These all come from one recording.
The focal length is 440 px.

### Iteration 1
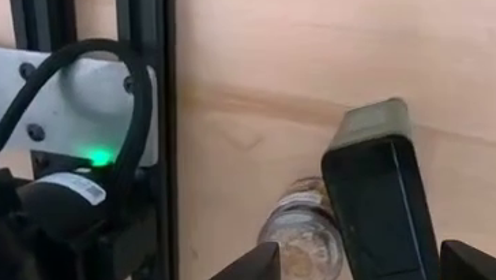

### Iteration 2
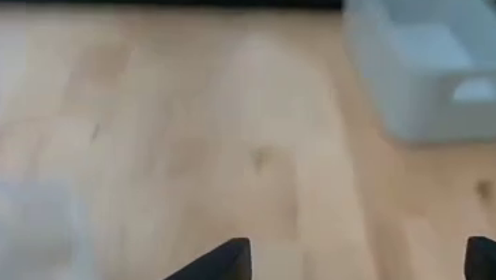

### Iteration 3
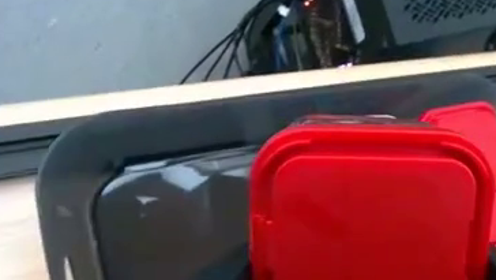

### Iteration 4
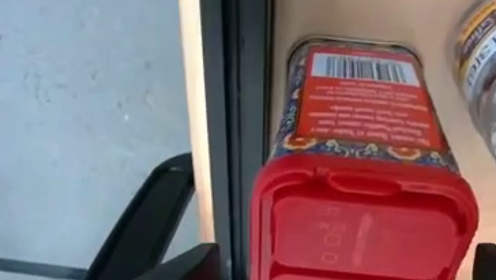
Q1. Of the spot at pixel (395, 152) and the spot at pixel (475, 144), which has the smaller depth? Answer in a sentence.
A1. Depth-wise, of the spot at pixel (395, 152) and the spot at pixel (475, 144), the nearer is the spot at pixel (395, 152).

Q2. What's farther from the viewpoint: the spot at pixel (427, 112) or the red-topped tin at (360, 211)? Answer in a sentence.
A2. Of the spot at pixel (427, 112) and the red-topped tin at (360, 211), the one farther from the camera is the spot at pixel (427, 112).

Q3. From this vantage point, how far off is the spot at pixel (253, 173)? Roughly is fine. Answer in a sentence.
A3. The camera depth at the spot at pixel (253, 173) is 15 centimeters.

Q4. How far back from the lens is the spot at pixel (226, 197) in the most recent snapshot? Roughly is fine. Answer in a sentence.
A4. From the lens, the spot at pixel (226, 197) in the most recent snapshot is about 16 centimeters away.

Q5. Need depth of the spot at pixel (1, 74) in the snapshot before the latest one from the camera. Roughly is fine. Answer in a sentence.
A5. The spot at pixel (1, 74) in the snapshot before the latest one sits 105 centimeters from the camera.

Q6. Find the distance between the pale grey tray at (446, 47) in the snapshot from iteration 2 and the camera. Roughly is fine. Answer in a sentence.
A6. The distance from the camera to the pale grey tray at (446, 47) in the snapshot from iteration 2 is 45 centimeters.

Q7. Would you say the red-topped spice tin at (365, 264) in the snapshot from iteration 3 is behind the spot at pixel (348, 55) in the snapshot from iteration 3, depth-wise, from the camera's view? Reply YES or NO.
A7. NO

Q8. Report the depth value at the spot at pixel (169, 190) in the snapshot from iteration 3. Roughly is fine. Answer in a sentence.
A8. The depth of the spot at pixel (169, 190) in the snapshot from iteration 3 is 22 centimeters.

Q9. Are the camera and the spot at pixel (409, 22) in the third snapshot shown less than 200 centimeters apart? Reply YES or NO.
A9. YES

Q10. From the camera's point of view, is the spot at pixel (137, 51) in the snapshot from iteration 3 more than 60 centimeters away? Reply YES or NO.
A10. YES

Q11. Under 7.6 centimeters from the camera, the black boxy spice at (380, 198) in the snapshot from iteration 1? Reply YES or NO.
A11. NO

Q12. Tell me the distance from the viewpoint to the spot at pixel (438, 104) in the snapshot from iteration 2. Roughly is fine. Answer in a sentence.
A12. The camera is separated from the spot at pixel (438, 104) in the snapshot from iteration 2 by 32 centimeters.

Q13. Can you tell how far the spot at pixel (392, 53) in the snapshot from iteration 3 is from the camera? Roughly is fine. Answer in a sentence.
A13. The spot at pixel (392, 53) in the snapshot from iteration 3 lies at roughly 70 centimeters from the camera.

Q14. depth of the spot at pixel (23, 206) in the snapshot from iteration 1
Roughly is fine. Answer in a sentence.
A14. The distance between the lens and the spot at pixel (23, 206) in the snapshot from iteration 1 is 15 centimeters.

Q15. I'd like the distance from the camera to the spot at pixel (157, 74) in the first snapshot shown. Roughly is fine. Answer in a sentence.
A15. In camera coordinates, the spot at pixel (157, 74) in the first snapshot shown has a depth of 23 centimeters.

